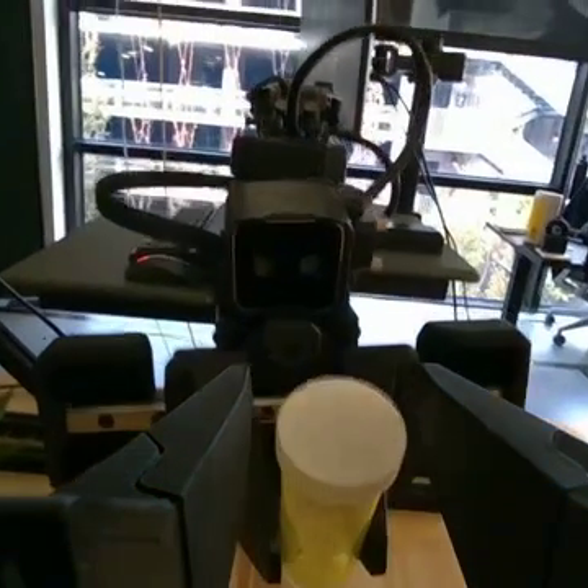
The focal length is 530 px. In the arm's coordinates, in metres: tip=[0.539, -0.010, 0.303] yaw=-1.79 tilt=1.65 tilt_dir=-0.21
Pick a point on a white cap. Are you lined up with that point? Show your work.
White cap: at (338, 438)
Where the gripper would land if lowered vertically: (342, 389)
Error right in the picture ≈ -0.001 m
Error up in the picture ≈ -0.010 m
Picture right, in the arm's axes = (cos(yaw), sin(yaw)) = (cos(-1.79), sin(-1.79)) = (-0.217, -0.976)
Picture up, in the arm's axes = (-sin(yaw), cos(yaw)) = (0.976, -0.217)
Move = error right × picture right + error up × picture up = -0.001 × (-0.217, -0.976) + (-0.010) × (0.976, -0.217) = (-0.010, 0.003) m
Goal = tip + move = (0.539, -0.010) + (-0.010, 0.003) = (0.529, -0.007) m
Distance to move = √((-0.010)² + 0.003²) = 0.010 m
Lined up (within 0.02 m)? 0.010 < 0.02, so yes
